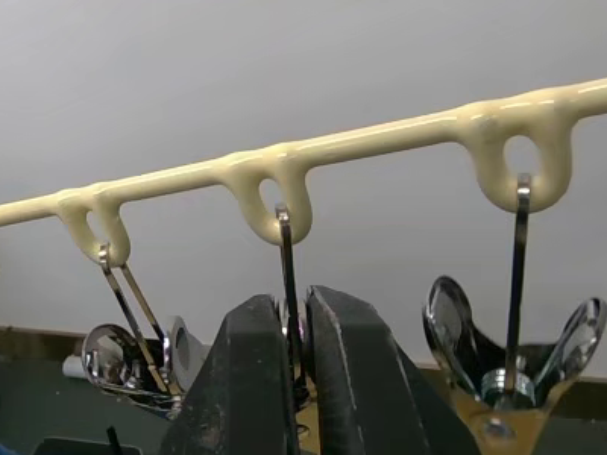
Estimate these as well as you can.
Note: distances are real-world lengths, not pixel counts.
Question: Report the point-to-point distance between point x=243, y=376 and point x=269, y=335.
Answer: It comes to 10 mm.

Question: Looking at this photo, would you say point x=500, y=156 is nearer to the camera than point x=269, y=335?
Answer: Nope

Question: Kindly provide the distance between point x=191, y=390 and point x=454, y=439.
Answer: Somewhere around 33 mm.

